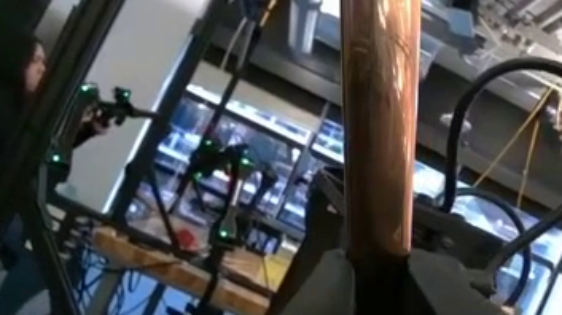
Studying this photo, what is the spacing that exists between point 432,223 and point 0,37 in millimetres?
2928

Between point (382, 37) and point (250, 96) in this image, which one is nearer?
point (382, 37)

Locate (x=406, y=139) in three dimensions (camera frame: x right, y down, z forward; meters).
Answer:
(0.023, -0.003, 0.095)

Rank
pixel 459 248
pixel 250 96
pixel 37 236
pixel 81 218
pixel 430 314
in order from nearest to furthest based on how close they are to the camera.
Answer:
pixel 430 314, pixel 459 248, pixel 37 236, pixel 81 218, pixel 250 96

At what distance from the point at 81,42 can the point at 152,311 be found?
218.5cm

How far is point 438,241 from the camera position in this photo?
0.252 meters

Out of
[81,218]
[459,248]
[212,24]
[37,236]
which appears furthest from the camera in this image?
[212,24]

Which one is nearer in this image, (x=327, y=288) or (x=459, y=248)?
(x=327, y=288)

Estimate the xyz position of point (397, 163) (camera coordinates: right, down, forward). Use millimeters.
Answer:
(22, 1, 95)

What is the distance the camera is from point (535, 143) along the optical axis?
4212mm

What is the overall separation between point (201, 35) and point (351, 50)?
10.977 feet

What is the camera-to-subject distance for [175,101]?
10.497ft

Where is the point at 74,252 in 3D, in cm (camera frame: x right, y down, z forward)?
(-70.1, 32.7, 183.6)

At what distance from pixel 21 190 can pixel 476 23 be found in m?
3.686

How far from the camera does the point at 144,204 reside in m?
2.106

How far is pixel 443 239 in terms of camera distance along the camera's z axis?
25.1 centimetres

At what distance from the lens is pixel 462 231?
25.4cm

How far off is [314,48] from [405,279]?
412.5 cm

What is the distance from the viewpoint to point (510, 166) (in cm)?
421.3

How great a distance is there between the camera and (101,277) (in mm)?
1813

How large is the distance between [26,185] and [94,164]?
1.779 meters

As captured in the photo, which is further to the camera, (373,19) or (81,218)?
(81,218)

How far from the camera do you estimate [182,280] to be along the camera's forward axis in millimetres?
1648
